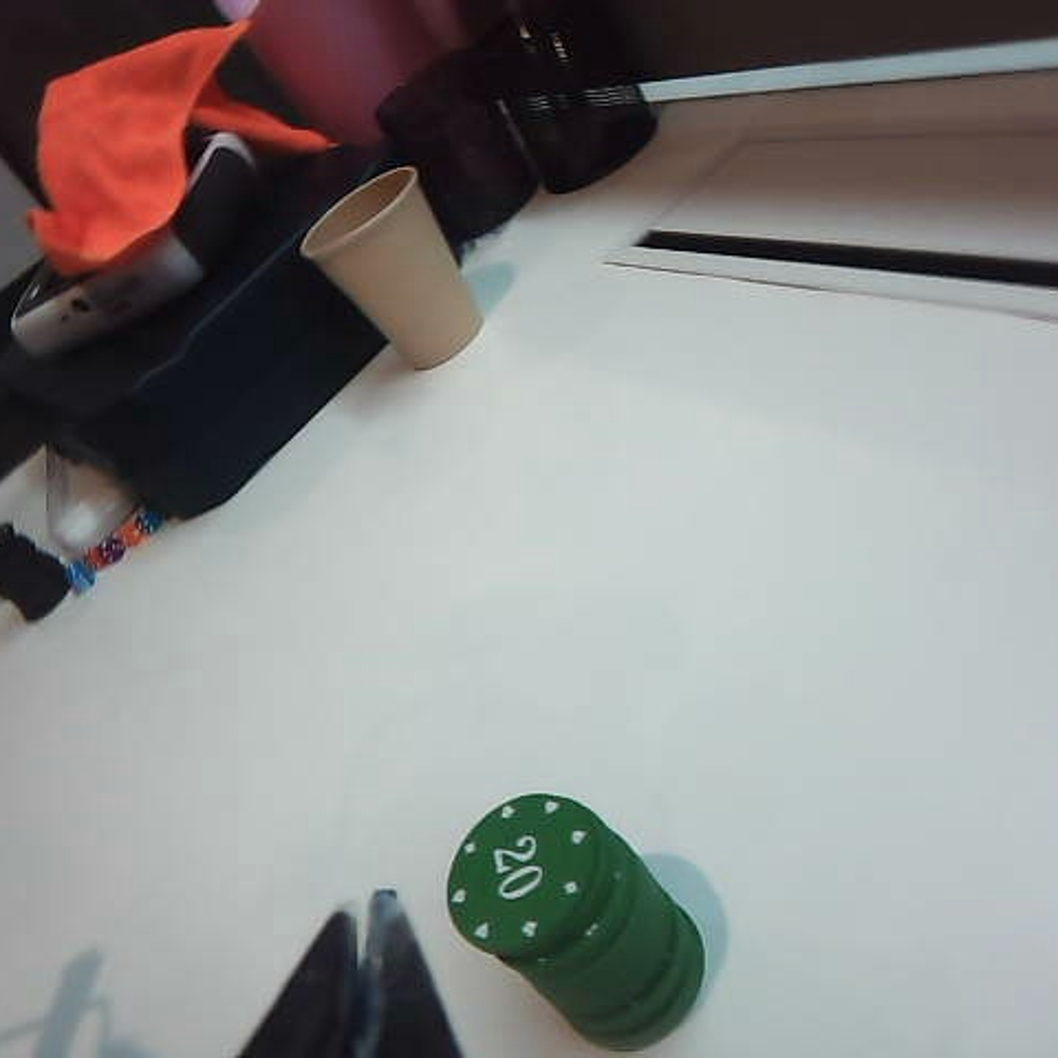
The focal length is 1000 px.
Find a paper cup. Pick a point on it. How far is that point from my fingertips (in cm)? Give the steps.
Where the fingertips would meet: pixel (368, 916), depth: about 9.6 cm
Paper cup: pixel (400, 265), depth: about 53.1 cm
Forward = object depth - fingertip depth = 53.1 - 9.6 = 43.5 cm
Right of the fingertips: about -2.4 cm
Down from the fingertips: about -17.5 cm
Straight-line distance = sqrt(forward^2 + right^2 + down^2) = sqrt(43.5^2 + (-2.4)^2 + (-17.5)^2) = 46.9 cm
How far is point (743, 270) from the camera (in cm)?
46.6
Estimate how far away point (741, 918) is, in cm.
25.1
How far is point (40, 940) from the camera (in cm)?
40.1
